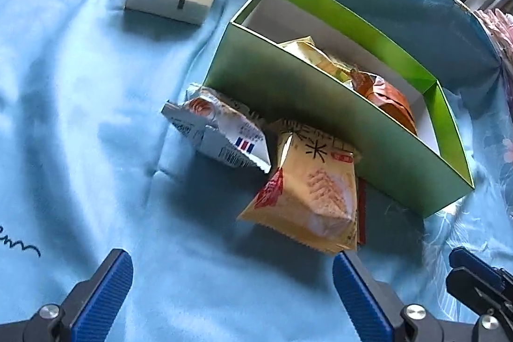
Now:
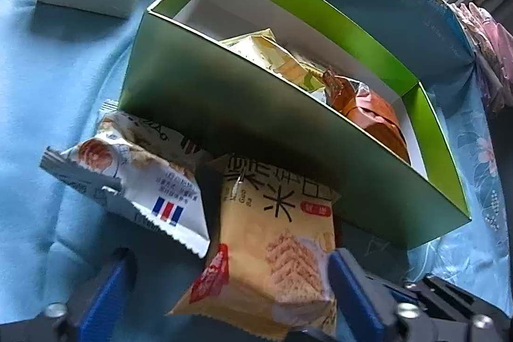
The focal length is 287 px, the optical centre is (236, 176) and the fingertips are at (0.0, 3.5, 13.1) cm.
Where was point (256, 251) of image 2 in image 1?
[301, 177]
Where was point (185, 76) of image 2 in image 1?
[252, 67]
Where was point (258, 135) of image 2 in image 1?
[303, 109]
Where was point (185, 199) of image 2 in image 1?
[255, 140]
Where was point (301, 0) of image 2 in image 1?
[335, 13]
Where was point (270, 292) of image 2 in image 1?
[309, 204]
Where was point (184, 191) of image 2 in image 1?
[254, 134]
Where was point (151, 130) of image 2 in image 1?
[230, 101]
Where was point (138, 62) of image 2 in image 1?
[219, 56]
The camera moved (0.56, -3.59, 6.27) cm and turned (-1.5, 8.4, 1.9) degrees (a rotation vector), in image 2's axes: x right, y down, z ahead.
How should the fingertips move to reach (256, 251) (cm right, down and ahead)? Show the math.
Same point in image 1: (301, 177)
Lens distortion: small
With the camera's turn undone = (301, 177) rotated by (1.5, -8.4, -1.9) degrees = (258, 168)
Shift in y = 168 − 251 = -83 px
Pixels from centre = 168 − 176 = -8 px
Depth = (focal length × move down − pixels from centre × move ahead) ÷ shift = (287 × (-3.59) − (-8) × 6.27) ÷ (-83) = (-1030.33 − (-50.16)) ÷ (-83) = -980.17 ÷ (-83) = 11.8 cm
Right of the camera = (x − centre x) × depth ÷ focal length = (256 − 236) × 11.8 ÷ 287 = 0.8 cm
Down from the camera = (y − centre y) × depth ÷ focal length = (251 − 176) × 11.8 ÷ 287 = 3.1 cm
From the fingertips = (right, down, depth) − fingertips = (0.8, 3.1, 11.8) − (0.0, 3.5, 13.1) = (0.8, -0.4, -1.3) cm
Between the fingers? yes
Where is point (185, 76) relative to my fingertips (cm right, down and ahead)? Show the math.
Same point in image 1: (252, 67)
Lens distortion: too large to triangulate
Depth by eye ≈ 12.5 cm
Right of the camera ≈ -2.4 cm
Down from the camera ≈ -4.6 cm
From the fingertips = (right, down, depth) − fingertips = (-2.4, -4.6, 12.5) − (0.0, 3.5, 13.1) = (-2.4, -8.1, -0.6) cm
Between the fingers? no
